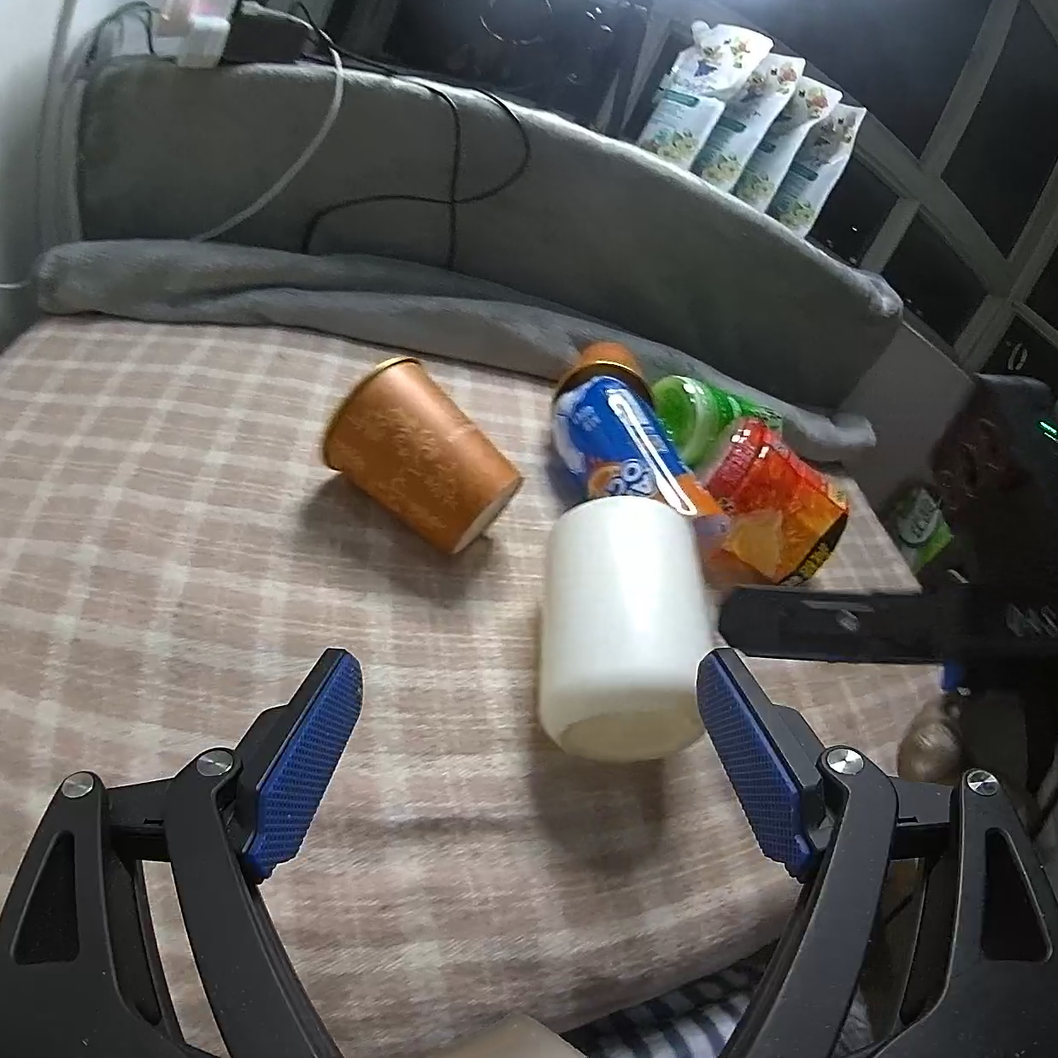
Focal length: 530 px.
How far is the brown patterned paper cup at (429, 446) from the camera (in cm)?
25.2
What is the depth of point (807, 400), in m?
0.54
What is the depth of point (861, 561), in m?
0.42
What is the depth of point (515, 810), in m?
0.18
